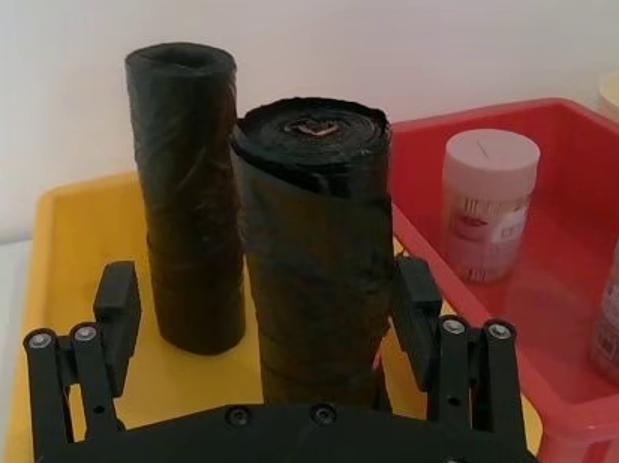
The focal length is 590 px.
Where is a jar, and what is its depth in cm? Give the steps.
Pixel: (490, 168)
Endpoints: (479, 280), (494, 131)
Apparent size = sqrt((494 - 479)^2 + (280 - 131)^2) = 150 px
True size ≈ 9.5 cm
Distance from the camera = focal length * true size / apparent size = 590 * 9.5 / 150 = 37.4 cm
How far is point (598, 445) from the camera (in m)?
0.23
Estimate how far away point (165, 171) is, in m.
0.28
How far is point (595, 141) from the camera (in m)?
0.41
